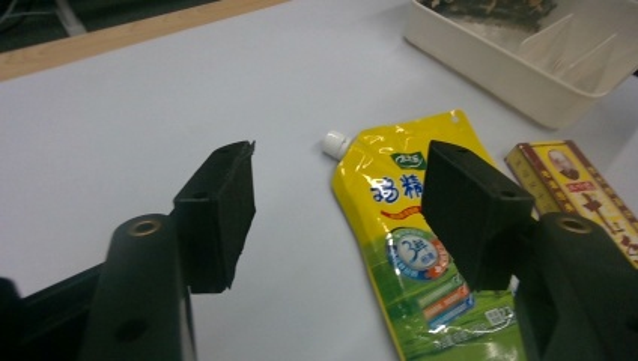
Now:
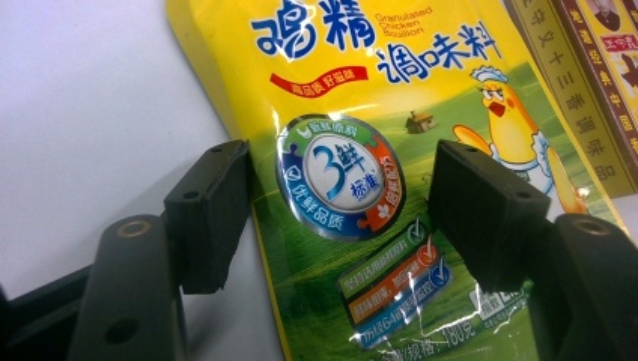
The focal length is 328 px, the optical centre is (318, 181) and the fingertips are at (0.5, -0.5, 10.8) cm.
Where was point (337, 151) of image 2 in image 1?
[413, 242]
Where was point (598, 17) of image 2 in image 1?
[562, 172]
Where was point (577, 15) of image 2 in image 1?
[546, 173]
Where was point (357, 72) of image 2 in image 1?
[419, 209]
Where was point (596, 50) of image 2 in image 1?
[561, 191]
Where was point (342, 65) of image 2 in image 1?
[412, 205]
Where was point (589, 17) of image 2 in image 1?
[555, 173]
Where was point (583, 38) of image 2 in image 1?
[551, 185]
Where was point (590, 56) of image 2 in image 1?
[557, 195]
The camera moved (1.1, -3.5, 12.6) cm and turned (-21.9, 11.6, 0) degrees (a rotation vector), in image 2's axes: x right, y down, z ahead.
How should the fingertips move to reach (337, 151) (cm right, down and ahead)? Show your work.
Same point in image 1: (413, 242)
Lens distortion: small
Corrected for the turn = (413, 242) rotated by (21.9, -11.6, 0) degrees = (344, 115)
Shift in y = 115 - 151 = -36 px
Pixels from centre = 115 - 181 = -66 px
Depth = (focal length × move down - pixels from centre × move ahead) / shift = (328 × (-3.5) - (-66) × 12.6) / (-36) = (-1148 - (-831.6)) / (-36) = -316.4 / (-36) = 8.8 cm
Right of the camera = (x - centre x) × depth / focal length = (337 - 318) × 8.8 / 328 = 0.5 cm
Down from the camera = (y - centre y) × depth / focal length = (151 - 181) × 8.8 / 328 = -0.8 cm
Offset = (right, down, depth) - fingertips = (0.5, -0.8, 8.8) - (0.5, -0.5, 10.8) = (0.0, -0.3, -2.0) cm
Is that point where the fingertips would close? yes
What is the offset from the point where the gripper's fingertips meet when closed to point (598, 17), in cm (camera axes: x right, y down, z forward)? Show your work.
Same point in image 1: (562, 172)
Lens distortion: small
Corrected for the turn = (562, 172) rotated by (21.9, -11.6, 0) degrees = (486, 48)
Shift in x = 486 - 598 = -112 px
Pixels from centre = 486 - 318 = 168 px
Depth = (focal length × move right - pixels from centre × move ahead) / shift = (328 × 1.1 - 168 × 12.6) / (-112) = (360.8 - 2116.8) / (-112) = -1756 / (-112) = 15.7 cm
Right of the camera = (x - centre x) × depth / focal length = (598 - 318) × 15.7 / 328 = 13.4 cm
Down from the camera = (y - centre y) × depth / focal length = (17 - 181) × 15.7 / 328 = -7.8 cm
Offset = (right, down, depth) - fingertips = (13.4, -7.8, 15.7) - (0.5, -0.5, 10.8) = (12.9, -7.3, 4.9) cm
Is that point where the fingertips would close? no
